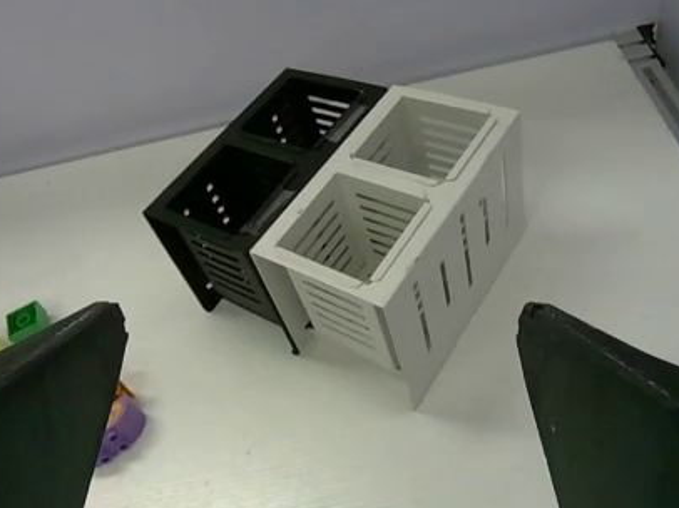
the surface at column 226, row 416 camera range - 51 cm
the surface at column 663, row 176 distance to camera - 56 cm
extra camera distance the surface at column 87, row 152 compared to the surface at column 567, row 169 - 23 cm
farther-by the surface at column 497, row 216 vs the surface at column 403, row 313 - 9 cm
